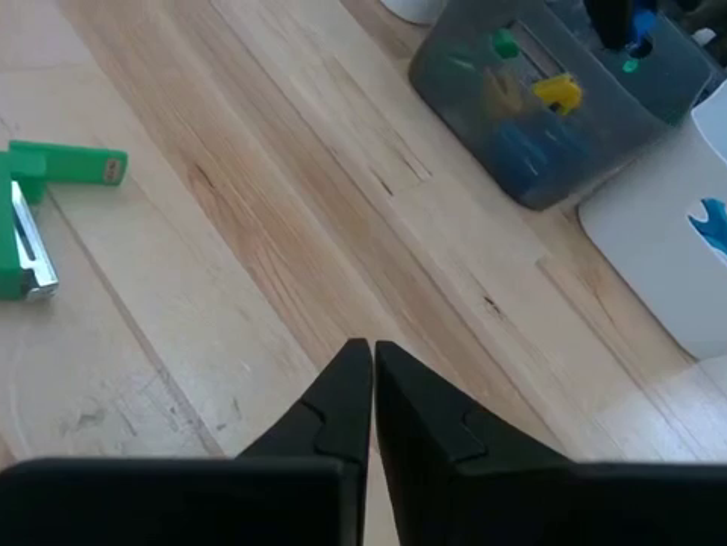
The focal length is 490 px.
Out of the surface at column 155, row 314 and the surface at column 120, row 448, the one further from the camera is the surface at column 155, row 314.
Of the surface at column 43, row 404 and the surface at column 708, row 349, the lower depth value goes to the surface at column 43, row 404.
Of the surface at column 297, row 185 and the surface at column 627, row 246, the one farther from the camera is the surface at column 627, row 246.
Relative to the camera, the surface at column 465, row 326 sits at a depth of 8.8 in.
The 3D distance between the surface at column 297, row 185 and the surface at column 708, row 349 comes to 10.3 in.
